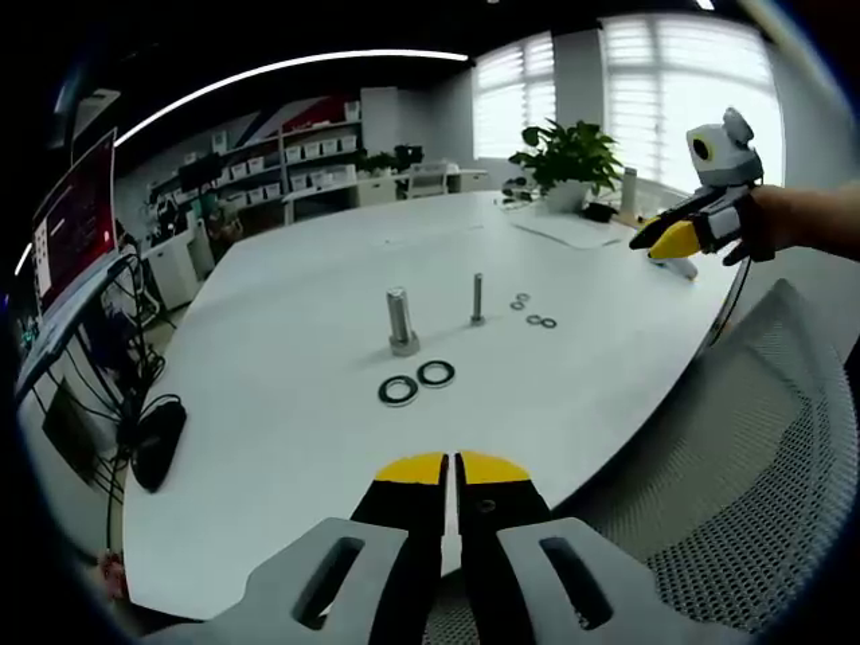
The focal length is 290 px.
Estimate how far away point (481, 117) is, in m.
3.412
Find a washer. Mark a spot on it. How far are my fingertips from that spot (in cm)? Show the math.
Where the fingertips would meet: at (439, 437), depth: about 12.4 cm
Washer: at (401, 379), depth: about 26.4 cm
Forward = object depth - fingertip depth = 26.4 - 12.4 = 14.0 cm
Right of the fingertips: about -3.9 cm
Down from the fingertips: about -0.1 cm
Straight-line distance = sqrt(forward^2 + right^2 + down^2) = sqrt(14.0^2 + (-3.9)^2 + (-0.1)^2) = 14.5 cm
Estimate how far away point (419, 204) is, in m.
1.014
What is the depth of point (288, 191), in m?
3.965
